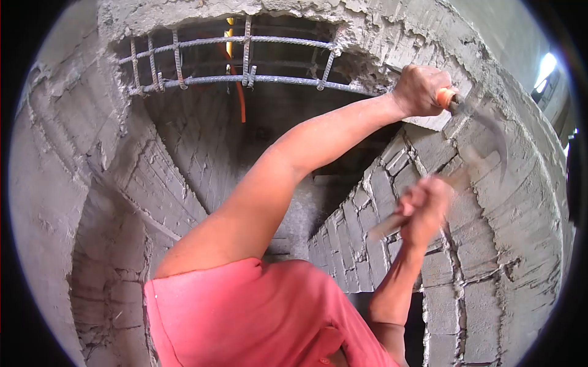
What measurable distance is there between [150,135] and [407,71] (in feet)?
2.429

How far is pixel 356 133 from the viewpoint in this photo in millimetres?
296

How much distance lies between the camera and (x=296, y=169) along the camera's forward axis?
0.292 meters

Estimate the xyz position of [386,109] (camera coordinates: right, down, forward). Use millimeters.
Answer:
(152, -117, 271)

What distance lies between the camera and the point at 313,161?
29.8cm

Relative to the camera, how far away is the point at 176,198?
74.3 centimetres

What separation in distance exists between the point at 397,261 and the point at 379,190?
2.521 feet

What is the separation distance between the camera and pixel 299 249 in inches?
103.19

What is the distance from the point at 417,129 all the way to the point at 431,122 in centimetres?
19.3

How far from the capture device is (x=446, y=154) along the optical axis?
51.7 cm

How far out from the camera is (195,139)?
3.466 ft

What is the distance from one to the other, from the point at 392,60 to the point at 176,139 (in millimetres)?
961

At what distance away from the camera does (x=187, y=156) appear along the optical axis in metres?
0.967

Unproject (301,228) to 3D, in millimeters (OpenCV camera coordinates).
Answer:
(87, 746, 2789)

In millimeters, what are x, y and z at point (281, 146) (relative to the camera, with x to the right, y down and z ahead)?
(-22, -51, 287)

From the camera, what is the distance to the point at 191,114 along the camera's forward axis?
37.43 inches

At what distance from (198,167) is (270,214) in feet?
3.685

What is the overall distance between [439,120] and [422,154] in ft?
0.643
